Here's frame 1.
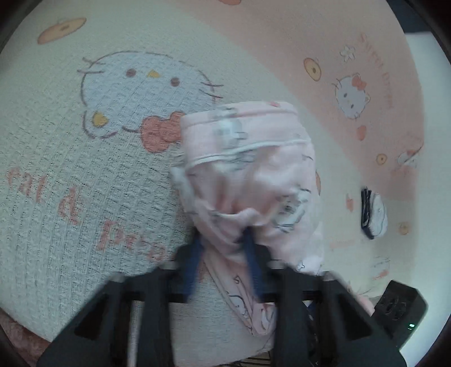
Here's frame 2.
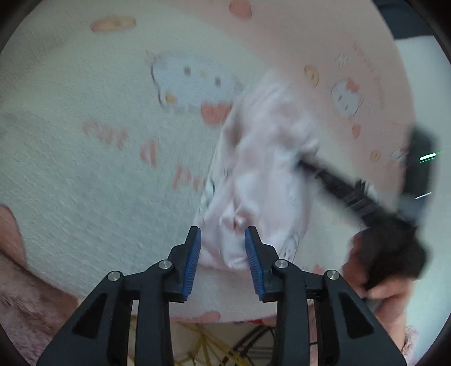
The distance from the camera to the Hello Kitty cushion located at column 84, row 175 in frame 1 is 10 centimetres.
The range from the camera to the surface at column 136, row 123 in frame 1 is 12 centimetres.
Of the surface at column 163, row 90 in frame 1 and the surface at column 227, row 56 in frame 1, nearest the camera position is the surface at column 163, row 90 in frame 1.
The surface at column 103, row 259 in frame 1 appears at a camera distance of 9 centimetres.
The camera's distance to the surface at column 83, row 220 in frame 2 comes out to 10 centimetres.
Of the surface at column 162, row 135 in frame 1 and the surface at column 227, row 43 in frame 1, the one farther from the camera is the surface at column 227, row 43 in frame 1.
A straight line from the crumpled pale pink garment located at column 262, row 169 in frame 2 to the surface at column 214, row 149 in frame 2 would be 6 centimetres long.
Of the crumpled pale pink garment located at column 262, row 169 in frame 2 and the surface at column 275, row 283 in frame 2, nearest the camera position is the surface at column 275, row 283 in frame 2.
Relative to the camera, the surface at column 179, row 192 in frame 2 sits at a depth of 15 centimetres.
